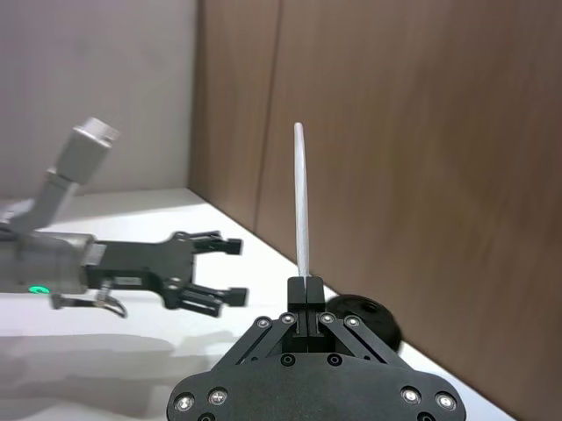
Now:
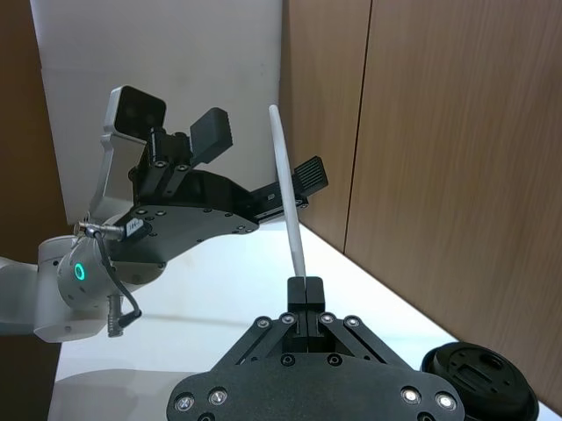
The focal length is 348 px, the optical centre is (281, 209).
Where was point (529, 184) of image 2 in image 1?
[406, 161]
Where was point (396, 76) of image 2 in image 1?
[302, 64]
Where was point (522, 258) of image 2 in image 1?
[401, 226]
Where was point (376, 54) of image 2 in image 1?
[284, 42]
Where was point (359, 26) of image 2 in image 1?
[270, 14]
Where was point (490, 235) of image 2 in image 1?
[377, 208]
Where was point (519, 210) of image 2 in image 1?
[398, 184]
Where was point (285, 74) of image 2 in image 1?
[200, 57]
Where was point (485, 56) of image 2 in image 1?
[373, 49]
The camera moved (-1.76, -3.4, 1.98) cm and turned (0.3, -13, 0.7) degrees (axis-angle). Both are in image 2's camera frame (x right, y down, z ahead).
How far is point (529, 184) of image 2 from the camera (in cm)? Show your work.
Same point in image 1: (406, 161)
Lens distortion: small
Corrected for the turn = (406, 161) rotated by (-0.3, 13, -0.7) degrees = (504, 155)
Disparity in y = 155 − 184 = -29 px
Pixels from centre = 155 − 209 = -54 px
Depth = (focal length × move down − pixels from centre × move ahead) ÷ disparity = (348 × (-3.4) − (-54) × 1.98) ÷ (-29) = (-1183.2 − (-106.92)) ÷ (-29) = -1076.28 ÷ (-29) = 37.1 cm
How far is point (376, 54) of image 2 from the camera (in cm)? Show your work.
Same point in image 1: (284, 42)
Lens distortion: small
Corrected for the turn = (284, 42) rotated by (-0.3, 13, -0.7) degrees = (362, 39)
Disparity in y = 39 − 54 = -15 px
Pixels from centre = 39 − 209 = -170 px
Depth = (focal length × move down − pixels from centre × move ahead) ÷ disparity = (348 × (-3.4) − (-170) × 1.98) ÷ (-15) = (-1183.2 − (-336.6)) ÷ (-15) = -846.6 ÷ (-15) = 56.4 cm
